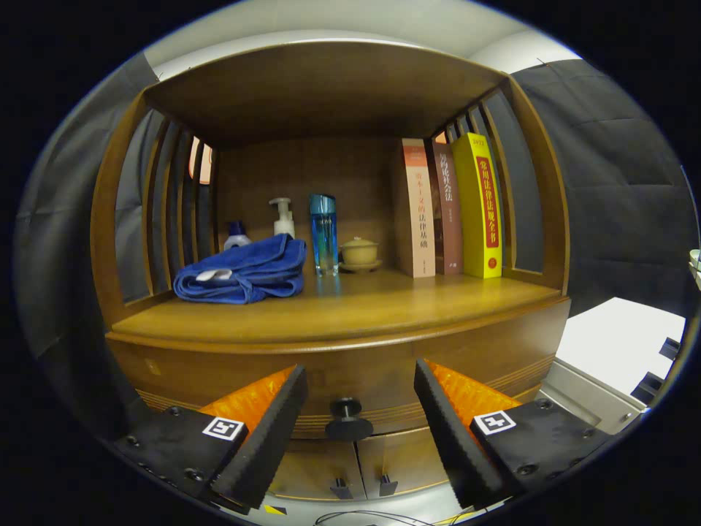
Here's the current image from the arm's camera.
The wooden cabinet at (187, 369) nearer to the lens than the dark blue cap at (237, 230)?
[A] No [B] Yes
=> [B]
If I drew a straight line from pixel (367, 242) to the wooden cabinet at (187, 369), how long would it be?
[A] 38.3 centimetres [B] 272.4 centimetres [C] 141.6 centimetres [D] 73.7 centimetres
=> [A]
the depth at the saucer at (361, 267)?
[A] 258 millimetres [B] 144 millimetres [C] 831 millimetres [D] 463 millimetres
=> [D]
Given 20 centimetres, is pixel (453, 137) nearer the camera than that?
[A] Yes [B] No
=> [B]
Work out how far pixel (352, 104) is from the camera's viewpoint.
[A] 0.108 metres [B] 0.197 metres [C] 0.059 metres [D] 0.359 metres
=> [D]
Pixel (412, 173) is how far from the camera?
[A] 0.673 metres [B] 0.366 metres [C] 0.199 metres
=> [B]
